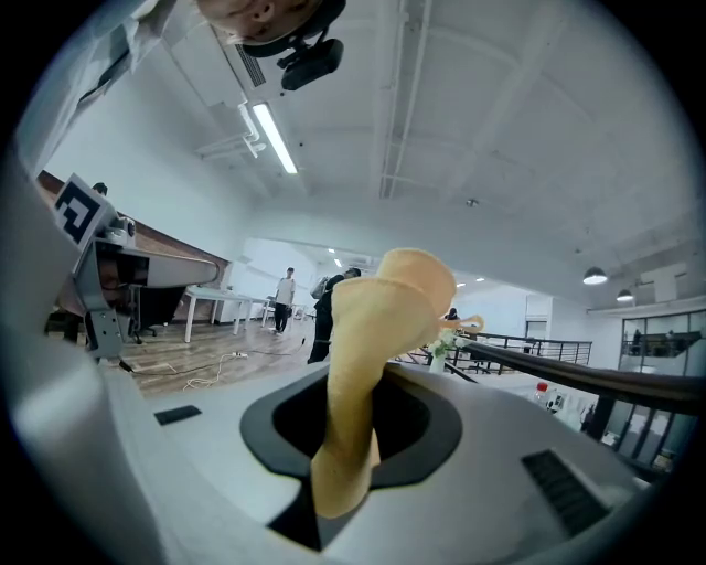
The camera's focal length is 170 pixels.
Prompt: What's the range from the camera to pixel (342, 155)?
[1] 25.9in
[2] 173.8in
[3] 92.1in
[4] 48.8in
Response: [3]

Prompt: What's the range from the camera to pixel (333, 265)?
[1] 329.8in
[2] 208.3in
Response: [2]

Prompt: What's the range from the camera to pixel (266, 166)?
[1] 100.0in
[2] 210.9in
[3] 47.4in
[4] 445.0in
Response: [1]

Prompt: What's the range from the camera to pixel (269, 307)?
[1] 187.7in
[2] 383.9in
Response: [1]

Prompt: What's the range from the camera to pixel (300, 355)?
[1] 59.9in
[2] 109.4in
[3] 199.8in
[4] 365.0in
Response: [2]

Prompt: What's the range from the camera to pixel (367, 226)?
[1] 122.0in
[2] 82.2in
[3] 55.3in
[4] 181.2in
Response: [1]

